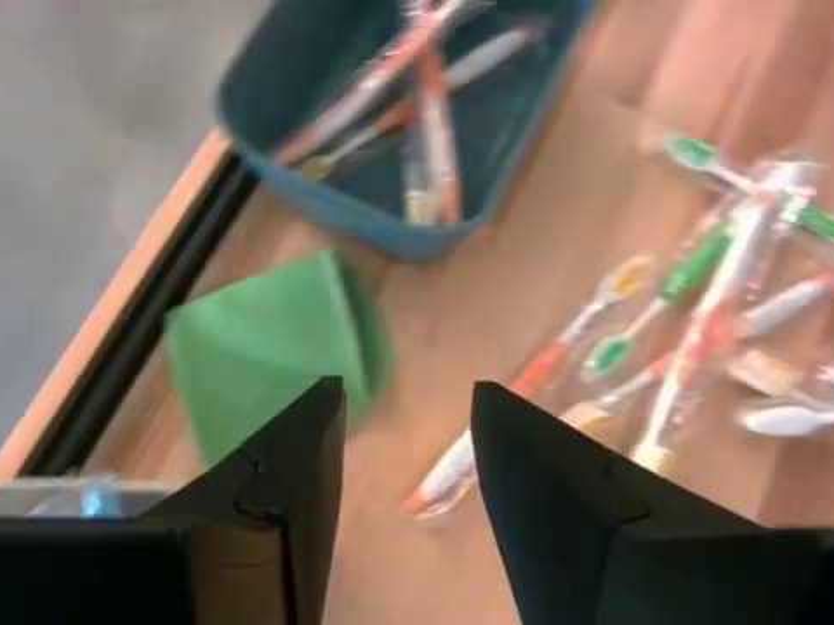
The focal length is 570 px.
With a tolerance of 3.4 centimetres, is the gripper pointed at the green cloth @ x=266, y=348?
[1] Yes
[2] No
2

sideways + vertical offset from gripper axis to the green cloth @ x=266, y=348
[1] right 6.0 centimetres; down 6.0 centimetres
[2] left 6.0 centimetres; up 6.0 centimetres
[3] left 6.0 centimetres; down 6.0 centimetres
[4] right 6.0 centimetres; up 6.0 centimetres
3

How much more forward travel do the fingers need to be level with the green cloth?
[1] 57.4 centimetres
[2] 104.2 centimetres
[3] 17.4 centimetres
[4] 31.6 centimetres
3

